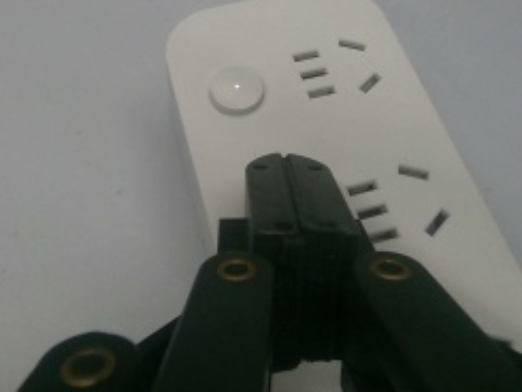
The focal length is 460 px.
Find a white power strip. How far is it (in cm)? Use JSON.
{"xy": [335, 111], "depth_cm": 13.3}
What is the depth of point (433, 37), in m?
0.184
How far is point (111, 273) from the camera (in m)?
0.138
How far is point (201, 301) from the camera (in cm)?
6.4
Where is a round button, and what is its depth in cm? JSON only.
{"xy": [237, 90], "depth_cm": 13.2}
